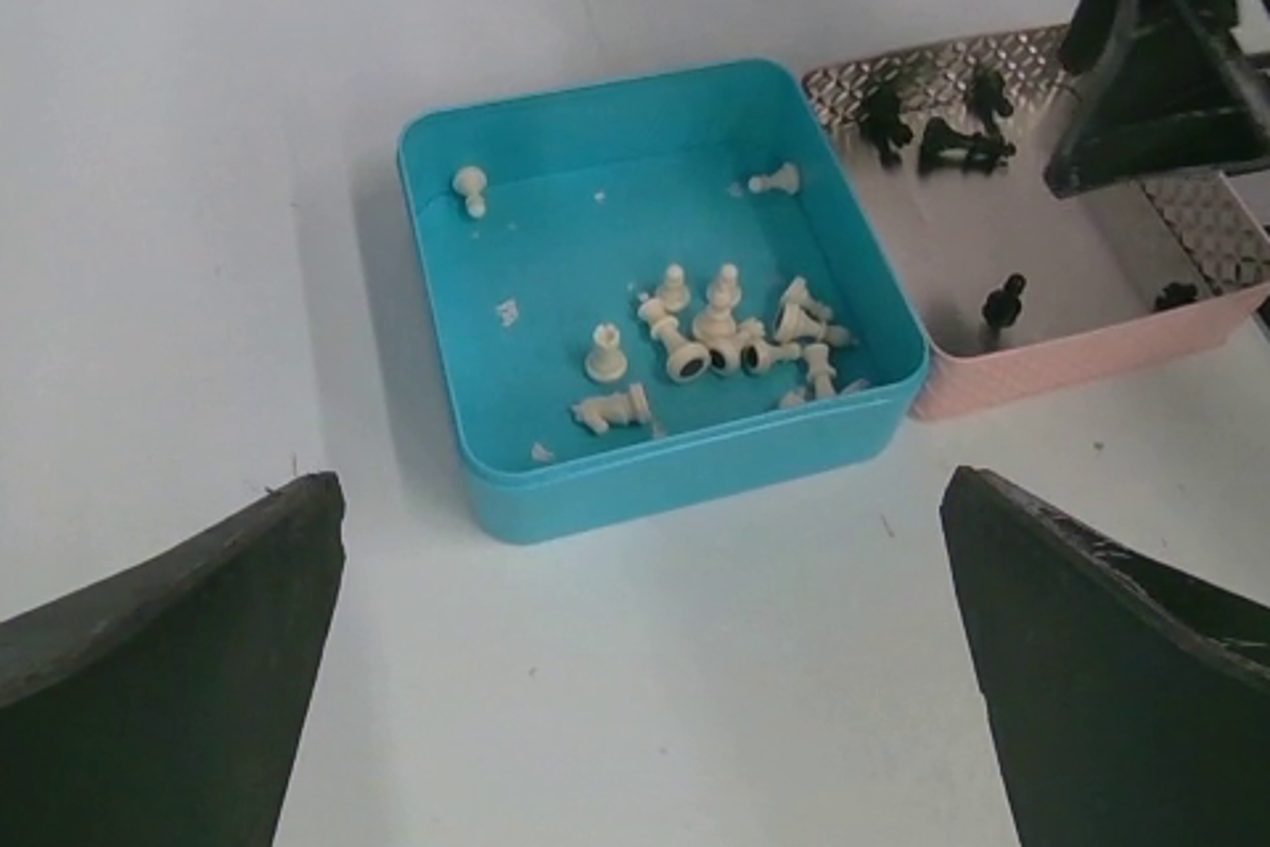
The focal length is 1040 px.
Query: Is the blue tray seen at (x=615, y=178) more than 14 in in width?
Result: No
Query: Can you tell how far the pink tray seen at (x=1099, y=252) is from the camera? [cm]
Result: That's 49.7 cm.
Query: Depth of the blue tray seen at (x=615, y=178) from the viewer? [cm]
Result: Estimated at 50.5 cm.
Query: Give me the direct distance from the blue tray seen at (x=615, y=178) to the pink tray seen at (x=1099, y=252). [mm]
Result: Somewhere around 237 mm.
